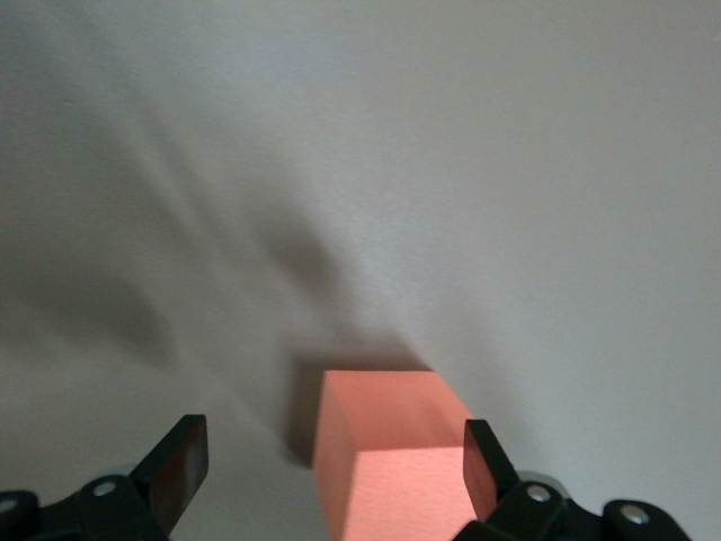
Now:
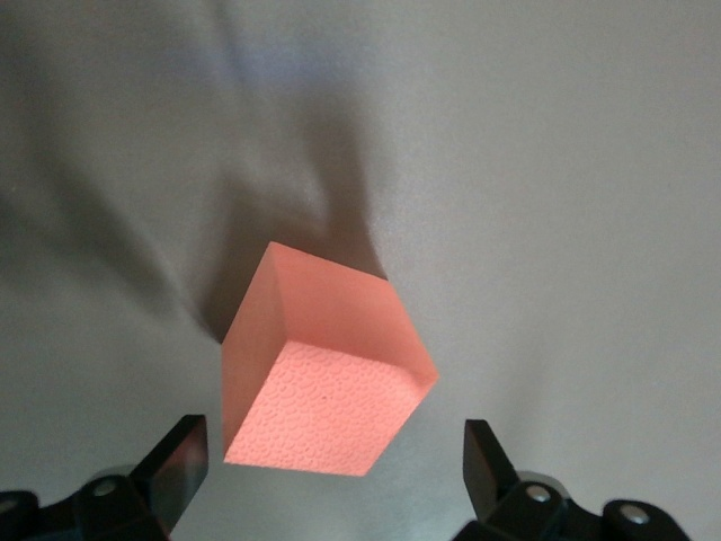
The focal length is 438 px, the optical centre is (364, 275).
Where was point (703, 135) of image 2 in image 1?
[658, 162]
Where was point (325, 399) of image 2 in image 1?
[406, 494]
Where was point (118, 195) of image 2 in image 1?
[204, 373]
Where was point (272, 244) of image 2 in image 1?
[327, 372]
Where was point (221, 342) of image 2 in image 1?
[311, 468]
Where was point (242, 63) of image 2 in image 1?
[268, 251]
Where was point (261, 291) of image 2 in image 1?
[330, 415]
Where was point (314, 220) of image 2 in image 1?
[356, 343]
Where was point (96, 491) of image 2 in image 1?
on the gripper
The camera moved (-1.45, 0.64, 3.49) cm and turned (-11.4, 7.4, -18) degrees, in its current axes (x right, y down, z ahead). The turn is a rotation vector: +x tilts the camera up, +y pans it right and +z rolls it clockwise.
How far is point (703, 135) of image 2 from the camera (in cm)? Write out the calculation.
Match in image 1: (658, 162)
Lens distortion: small
With the camera's turn undone = (658, 162) rotated by (11.4, -7.4, 18) degrees = (627, 166)
Parallax in x = 627 - 703 = -76 px
Pixels from centre = 627 - 364 = 263 px
Depth = (focal length * move right - pixels from centre * move ahead) / parallax = (438 * (-1.45) - 263 * 3.49) / (-76) = (-635.1 - 917.87) / (-76) = -1552.97 / (-76) = 20.4 cm
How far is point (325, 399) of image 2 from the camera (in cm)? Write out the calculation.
Match in image 1: (406, 494)
Lens distortion: small
With the camera's turn undone = (406, 494) rotated by (11.4, -7.4, 18) degrees = (297, 389)
Parallax in x = 297 - 325 = -28 px
Pixels from centre = 297 - 364 = -67 px
Depth = (focal length * move right - pixels from centre * move ahead) / parallax = (438 * (-1.45) - (-67) * 3.49) / (-28) = (-635.1 - (-233.83)) / (-28) = -401.27 / (-28) = 14.3 cm
